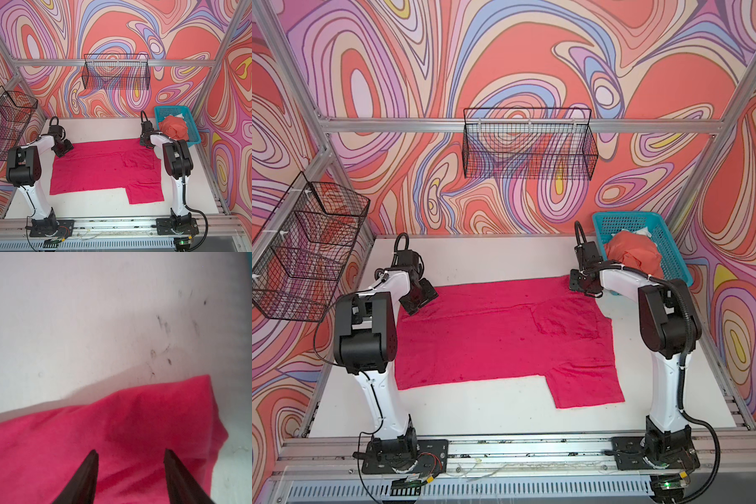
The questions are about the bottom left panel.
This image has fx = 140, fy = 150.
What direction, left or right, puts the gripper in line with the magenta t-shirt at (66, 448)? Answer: Left!
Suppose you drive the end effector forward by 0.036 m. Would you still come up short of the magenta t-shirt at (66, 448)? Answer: nope
